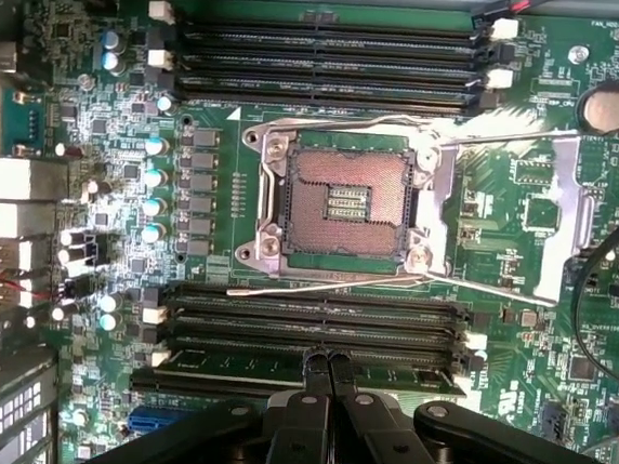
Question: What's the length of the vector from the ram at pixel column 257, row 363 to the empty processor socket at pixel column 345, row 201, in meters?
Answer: 0.087 meters

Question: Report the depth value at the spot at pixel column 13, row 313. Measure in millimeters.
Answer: 204 millimeters

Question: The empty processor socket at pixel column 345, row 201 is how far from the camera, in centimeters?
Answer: 20.3 centimeters

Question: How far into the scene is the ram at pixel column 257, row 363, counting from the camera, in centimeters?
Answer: 19.6 centimeters

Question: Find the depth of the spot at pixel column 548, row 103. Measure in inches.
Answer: 7.8 inches

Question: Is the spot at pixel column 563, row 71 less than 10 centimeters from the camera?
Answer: no

